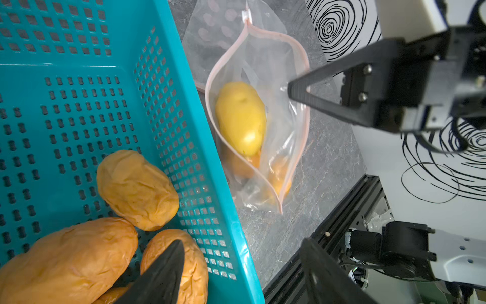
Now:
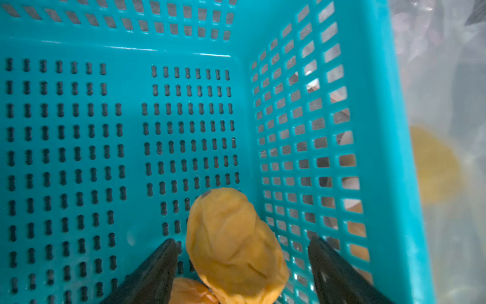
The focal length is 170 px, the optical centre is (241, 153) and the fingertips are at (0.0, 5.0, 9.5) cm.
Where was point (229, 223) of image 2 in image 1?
[121, 163]
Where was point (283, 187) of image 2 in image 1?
[173, 150]
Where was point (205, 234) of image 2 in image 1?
[108, 174]
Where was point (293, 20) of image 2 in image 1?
[145, 43]
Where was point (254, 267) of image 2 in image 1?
[143, 183]
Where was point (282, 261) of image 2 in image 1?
[167, 182]
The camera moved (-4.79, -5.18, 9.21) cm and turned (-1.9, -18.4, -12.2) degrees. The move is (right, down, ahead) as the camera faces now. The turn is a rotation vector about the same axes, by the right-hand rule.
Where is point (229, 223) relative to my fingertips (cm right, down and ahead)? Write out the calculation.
In image 1: (121, 163)
Lens distortion: small
Corrected for the turn = (121, 163) rotated by (1.9, 18.4, 12.2) degrees = (190, 140)
Disparity in y = 140 - 223 = -83 px
Pixels from centre = 140 - 153 = -13 px
Depth = (focal length * move down - pixels from centre * move ahead) / disparity = (170 * (-5.18) - (-13) * 9.21) / (-83) = (-880.6 - (-119.73)) / (-83) = -760.87 / (-83) = 9.2 cm
Right of the camera: about -0.6 cm
Down from the camera: about 3.5 cm
Offset = (right, down, depth) - fingertips = (-0.6, 3.5, 9.2) - (0.0, 5.0, 9.5) = (-0.6, -1.5, -0.3) cm
Would closing now pinch that exact spot? maybe
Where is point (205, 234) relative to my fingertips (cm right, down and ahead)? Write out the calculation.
In image 1: (108, 174)
Lens distortion: small
Corrected for the turn = (108, 174) rotated by (1.9, 18.4, 12.2) degrees = (180, 147)
Disparity in y = 147 - 234 = -87 px
Pixels from centre = 147 - 153 = -6 px
Depth = (focal length * move down - pixels from centre * move ahead) / disparity = (170 * (-5.18) - (-6) * 9.21) / (-87) = (-880.6 - (-55.26)) / (-87) = -825.34 / (-87) = 9.5 cm
Right of the camera: about -2.0 cm
Down from the camera: about 4.3 cm
Offset = (right, down, depth) - fingertips = (-2.0, 4.3, 9.5) - (0.0, 5.0, 9.5) = (-2.0, -0.7, 0.0) cm
Would closing now pinch that exact spot? maybe
